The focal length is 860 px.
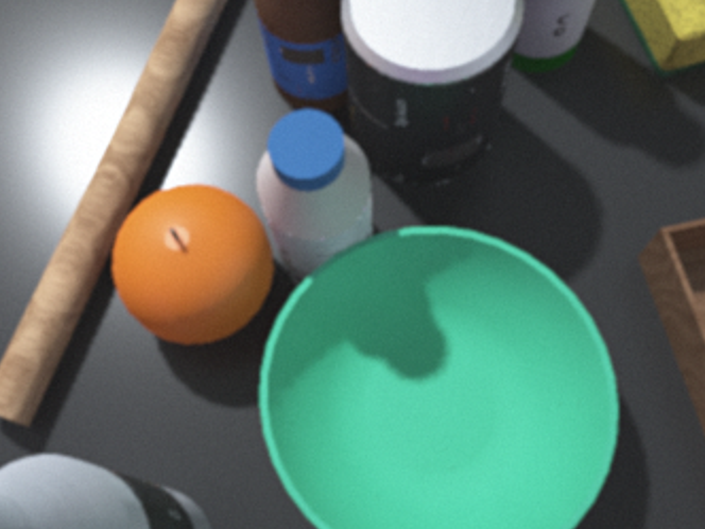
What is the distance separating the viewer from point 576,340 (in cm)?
38.3

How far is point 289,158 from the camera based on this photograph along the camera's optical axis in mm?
334

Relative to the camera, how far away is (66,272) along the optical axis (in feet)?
1.351

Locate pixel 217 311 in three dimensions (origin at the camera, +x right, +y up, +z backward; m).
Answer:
(-0.059, -0.020, -0.375)

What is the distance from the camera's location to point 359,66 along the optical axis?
1.182ft

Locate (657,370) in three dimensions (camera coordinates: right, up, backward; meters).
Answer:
(0.137, -0.048, -0.414)

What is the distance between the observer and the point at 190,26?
1.492 ft

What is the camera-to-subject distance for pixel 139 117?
437mm

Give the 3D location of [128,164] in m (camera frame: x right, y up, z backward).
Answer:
(-0.115, 0.051, -0.431)

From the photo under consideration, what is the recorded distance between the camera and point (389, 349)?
16.39 inches

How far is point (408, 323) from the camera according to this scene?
41.9cm

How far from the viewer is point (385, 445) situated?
15.86 inches
